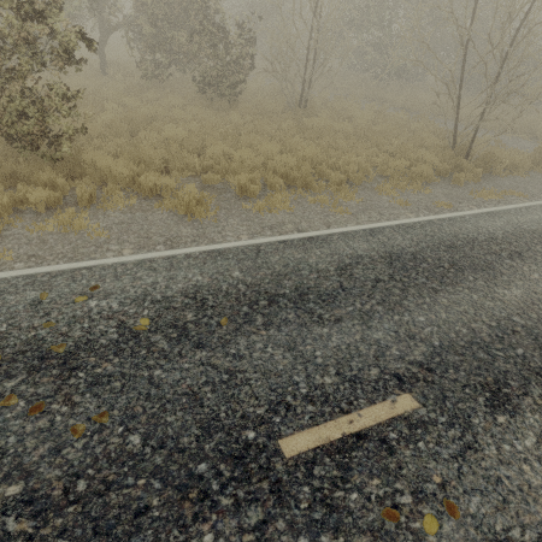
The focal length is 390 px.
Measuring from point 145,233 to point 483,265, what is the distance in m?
5.75

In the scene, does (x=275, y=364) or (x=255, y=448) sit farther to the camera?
(x=275, y=364)

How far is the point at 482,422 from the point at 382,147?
10667mm

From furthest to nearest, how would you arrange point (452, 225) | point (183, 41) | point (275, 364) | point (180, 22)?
point (180, 22) → point (183, 41) → point (452, 225) → point (275, 364)

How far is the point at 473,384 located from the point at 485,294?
6.73ft

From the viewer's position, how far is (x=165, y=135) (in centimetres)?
1068

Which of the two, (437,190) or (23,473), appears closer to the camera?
(23,473)

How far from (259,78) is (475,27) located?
13535 mm

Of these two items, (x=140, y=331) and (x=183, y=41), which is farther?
(x=183, y=41)

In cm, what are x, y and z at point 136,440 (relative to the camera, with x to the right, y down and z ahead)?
(-113, 142, 315)

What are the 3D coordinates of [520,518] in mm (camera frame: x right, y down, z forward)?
(1965, 1952, 2998)

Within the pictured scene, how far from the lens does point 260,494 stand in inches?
114

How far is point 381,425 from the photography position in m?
3.55

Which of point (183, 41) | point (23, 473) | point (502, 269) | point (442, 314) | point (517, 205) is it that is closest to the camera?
point (23, 473)

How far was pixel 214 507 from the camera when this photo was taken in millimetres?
2778

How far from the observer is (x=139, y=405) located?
3444 millimetres

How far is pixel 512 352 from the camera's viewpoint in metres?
4.65

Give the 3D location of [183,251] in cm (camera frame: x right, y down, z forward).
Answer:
(-136, -30, 599)

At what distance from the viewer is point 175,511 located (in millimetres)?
2724

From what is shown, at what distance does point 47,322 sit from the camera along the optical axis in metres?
4.23

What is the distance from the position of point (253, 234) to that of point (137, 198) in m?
2.64

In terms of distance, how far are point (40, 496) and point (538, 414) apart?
454cm

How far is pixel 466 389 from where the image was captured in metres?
4.06
